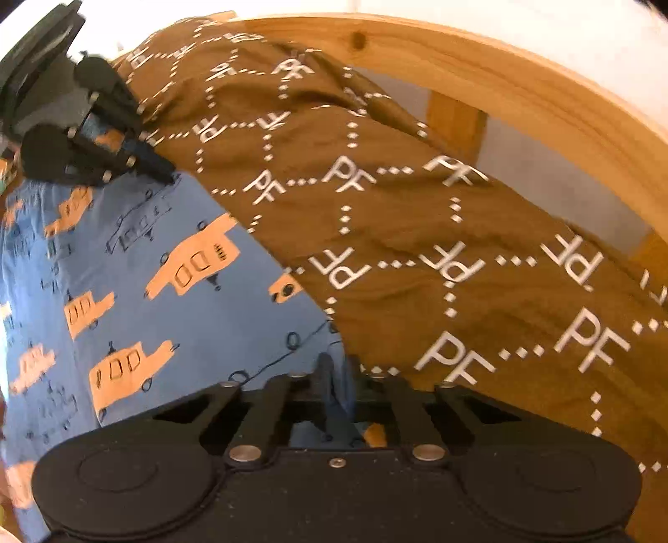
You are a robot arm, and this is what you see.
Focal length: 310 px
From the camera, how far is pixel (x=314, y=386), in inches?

approx. 4.0 in

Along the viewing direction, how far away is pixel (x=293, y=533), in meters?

approx. 0.036 m

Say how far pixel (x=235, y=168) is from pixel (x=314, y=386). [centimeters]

approx. 22.4 cm

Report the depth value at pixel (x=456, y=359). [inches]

approx. 6.1 in

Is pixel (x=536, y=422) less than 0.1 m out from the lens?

yes

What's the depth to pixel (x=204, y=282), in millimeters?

approx. 198 mm

